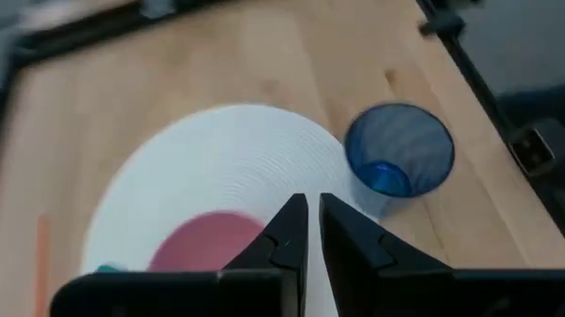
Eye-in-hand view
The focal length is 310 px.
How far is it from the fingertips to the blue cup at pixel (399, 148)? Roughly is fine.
Estimated at 25 cm.

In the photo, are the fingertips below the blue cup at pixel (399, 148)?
Yes.

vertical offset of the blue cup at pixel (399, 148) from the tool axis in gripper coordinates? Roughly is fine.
You'd move 5 cm down.

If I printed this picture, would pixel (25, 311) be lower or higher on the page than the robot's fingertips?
In the picture, pixel (25, 311) appears lower than the robot's fingertips.

